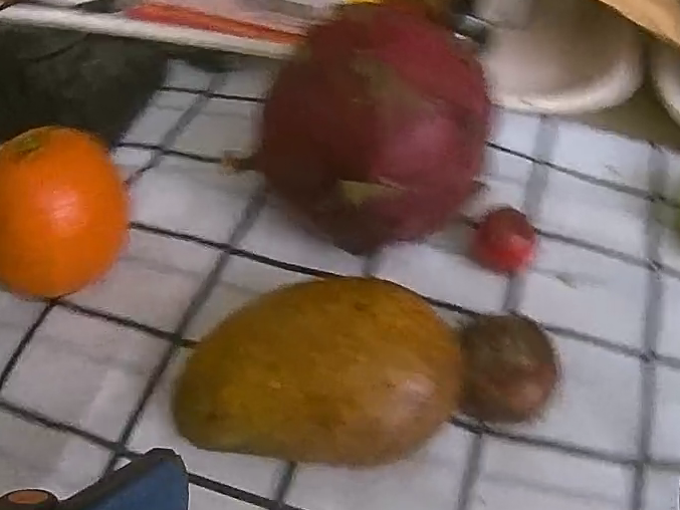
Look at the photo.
The dragon fruit @ (x=376, y=121) less wide than 5 cm? No.
More than 0.8 cm wide: is that true of the small red fruit @ (x=504, y=240)? Yes.
Based on this photo, what's the distance between the dragon fruit @ (x=376, y=121) and the small red fruit @ (x=504, y=240)? In cm, please. Leave out the unit. 6.2
